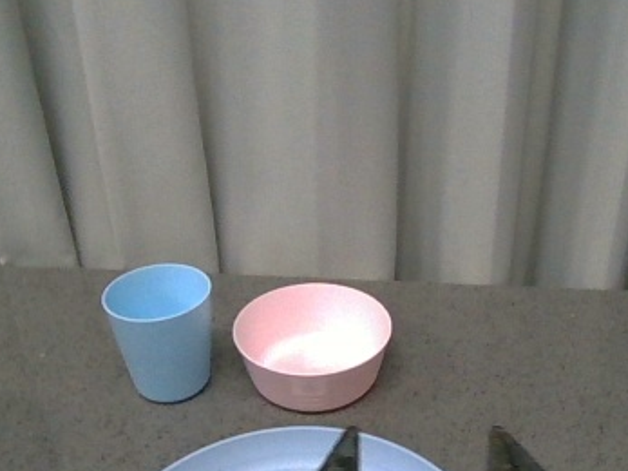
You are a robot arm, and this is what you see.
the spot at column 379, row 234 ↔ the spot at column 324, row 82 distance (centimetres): 16.0
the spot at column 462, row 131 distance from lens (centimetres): 63.0
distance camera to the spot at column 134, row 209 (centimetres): 68.9
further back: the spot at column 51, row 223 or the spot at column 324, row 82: spot at column 51, row 223
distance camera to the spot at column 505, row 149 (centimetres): 62.8
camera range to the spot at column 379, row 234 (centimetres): 68.7
